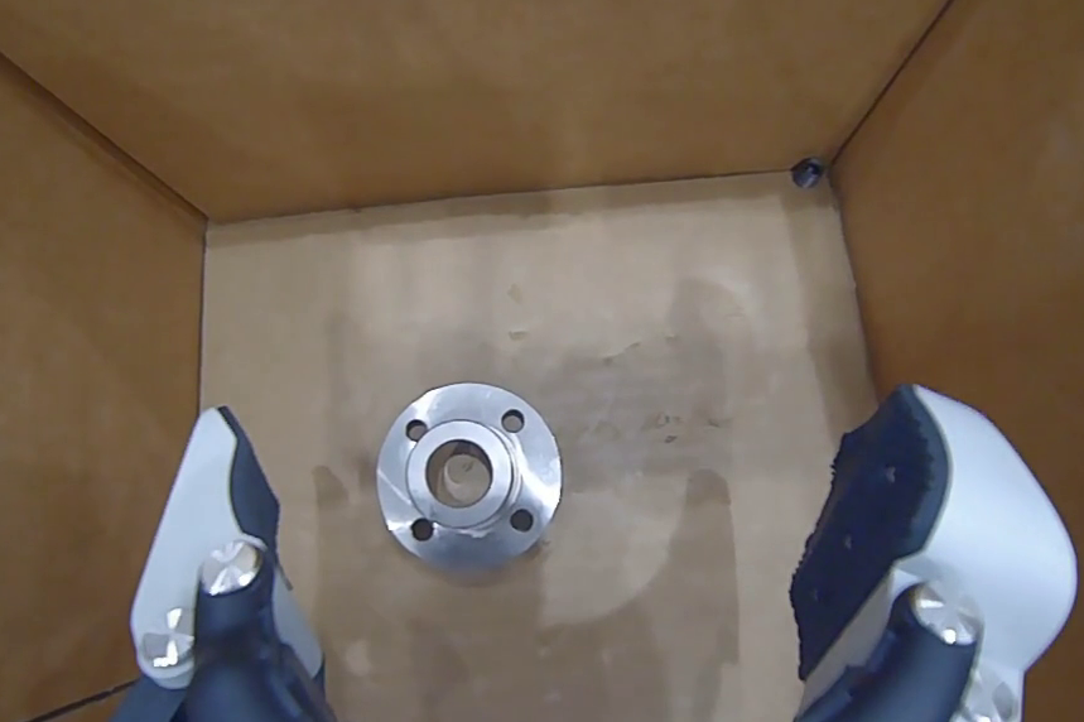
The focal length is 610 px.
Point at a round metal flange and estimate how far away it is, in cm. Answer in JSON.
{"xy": [468, 466], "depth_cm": 19.0}
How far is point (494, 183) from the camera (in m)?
0.198
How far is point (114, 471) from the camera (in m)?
0.160
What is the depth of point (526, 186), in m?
0.201
